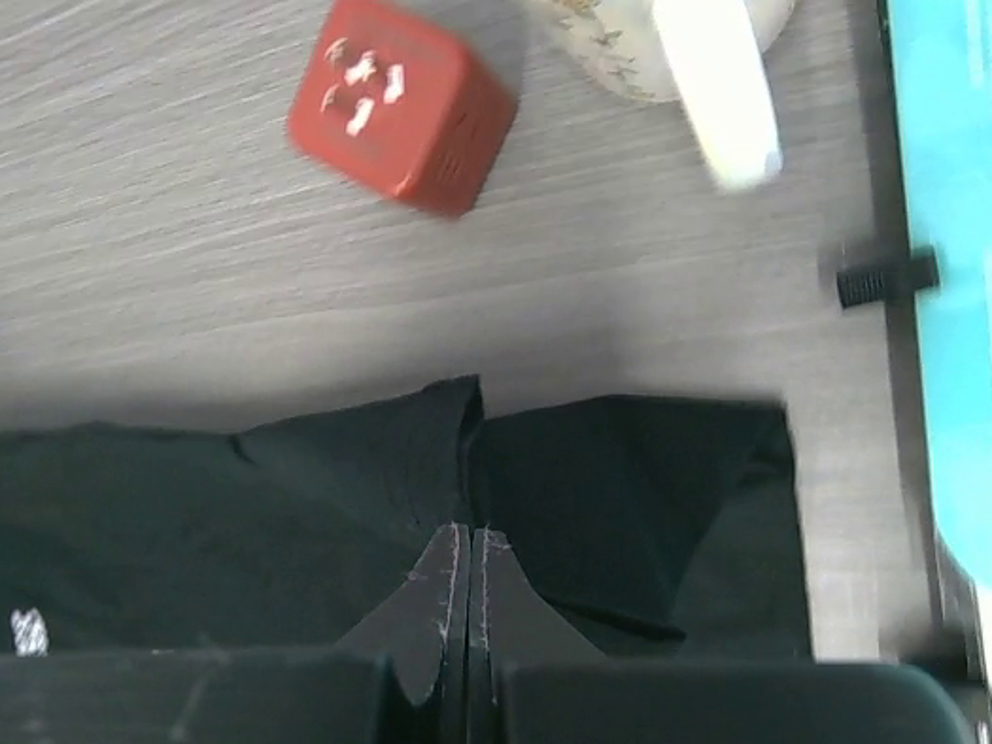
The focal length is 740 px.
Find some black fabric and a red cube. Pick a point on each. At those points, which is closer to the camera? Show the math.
Black fabric: pixel (598, 491), depth ≈ 29.5 cm
Red cube: pixel (405, 104), depth ≈ 24.4 cm
Compare the depths: 24.4 < 29.5
Closer to the camera: red cube
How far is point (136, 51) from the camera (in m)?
0.35
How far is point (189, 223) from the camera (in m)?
0.35
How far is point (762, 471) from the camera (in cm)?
28.0
